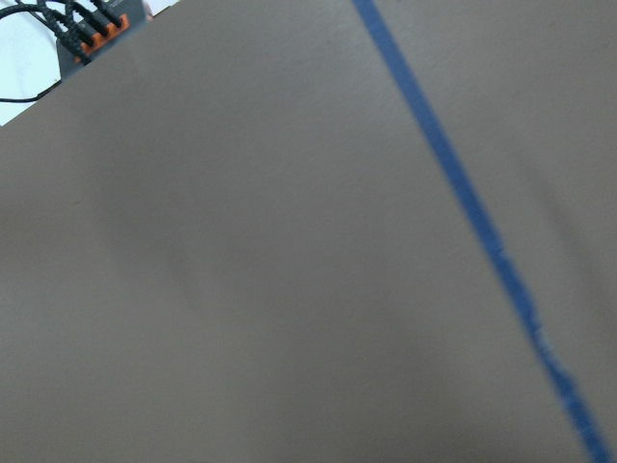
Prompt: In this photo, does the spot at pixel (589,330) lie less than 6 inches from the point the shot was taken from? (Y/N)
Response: N.

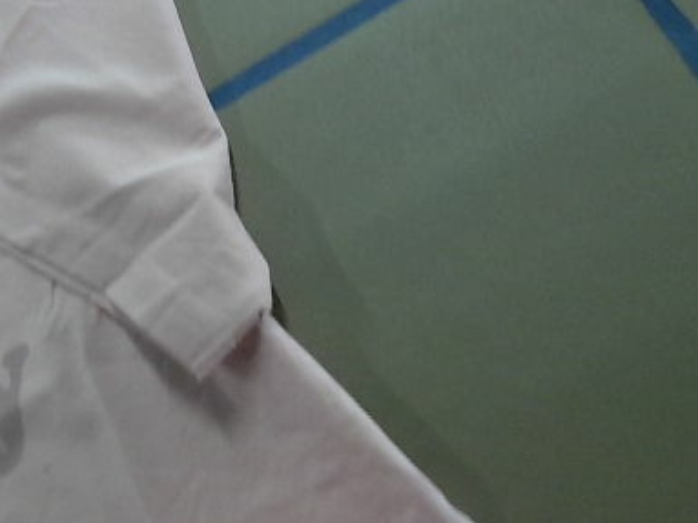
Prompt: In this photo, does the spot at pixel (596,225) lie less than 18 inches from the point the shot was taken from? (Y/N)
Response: Y.

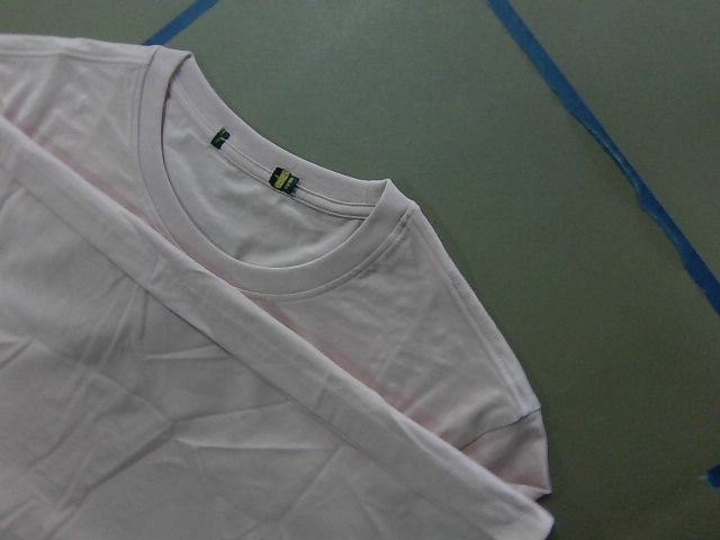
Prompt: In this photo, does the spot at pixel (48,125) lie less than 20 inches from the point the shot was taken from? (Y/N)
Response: Y.

